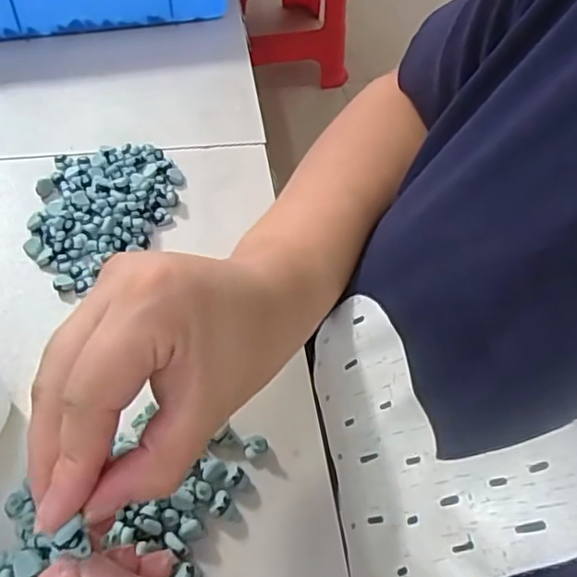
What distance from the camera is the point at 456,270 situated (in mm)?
223

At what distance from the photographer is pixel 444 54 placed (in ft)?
1.009

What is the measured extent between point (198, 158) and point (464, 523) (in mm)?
296

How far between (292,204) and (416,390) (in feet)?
0.354

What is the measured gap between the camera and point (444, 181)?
0.246m

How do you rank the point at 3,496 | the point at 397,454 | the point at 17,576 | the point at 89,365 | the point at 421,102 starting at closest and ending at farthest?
the point at 89,365 < the point at 397,454 < the point at 17,576 < the point at 3,496 < the point at 421,102

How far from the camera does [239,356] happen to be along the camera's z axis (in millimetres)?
223

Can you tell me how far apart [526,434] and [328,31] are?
5.043ft

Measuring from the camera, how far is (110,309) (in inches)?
7.66

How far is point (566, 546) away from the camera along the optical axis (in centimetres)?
18.8

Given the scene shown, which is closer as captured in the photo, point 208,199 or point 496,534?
point 496,534

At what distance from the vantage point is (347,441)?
0.261m

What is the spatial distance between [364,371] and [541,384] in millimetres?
72

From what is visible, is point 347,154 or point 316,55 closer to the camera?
point 347,154

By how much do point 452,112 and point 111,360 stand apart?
0.177 m

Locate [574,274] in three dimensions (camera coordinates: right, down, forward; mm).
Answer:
(87, -5, 191)

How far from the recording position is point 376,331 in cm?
24.8

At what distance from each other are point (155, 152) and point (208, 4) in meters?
0.170

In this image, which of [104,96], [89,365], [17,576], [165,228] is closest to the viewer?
[89,365]

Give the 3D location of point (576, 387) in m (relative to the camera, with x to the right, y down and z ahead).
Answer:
(0.086, 0.029, 0.192)

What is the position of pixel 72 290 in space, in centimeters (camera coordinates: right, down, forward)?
(-12.6, 0.1, 34.8)

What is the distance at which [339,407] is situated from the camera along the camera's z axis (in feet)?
0.880

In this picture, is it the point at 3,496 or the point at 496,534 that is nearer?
the point at 496,534
